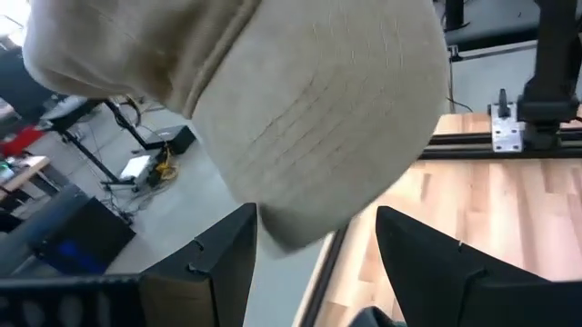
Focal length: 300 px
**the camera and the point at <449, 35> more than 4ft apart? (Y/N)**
N

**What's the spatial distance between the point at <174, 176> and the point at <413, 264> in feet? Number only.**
10.6

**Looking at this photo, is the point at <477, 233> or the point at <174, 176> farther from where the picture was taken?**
point at <174, 176>

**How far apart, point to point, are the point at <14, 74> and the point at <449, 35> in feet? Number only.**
12.2

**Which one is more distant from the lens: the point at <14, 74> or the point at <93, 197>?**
point at <14, 74>

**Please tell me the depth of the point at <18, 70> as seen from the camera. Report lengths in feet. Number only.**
9.2

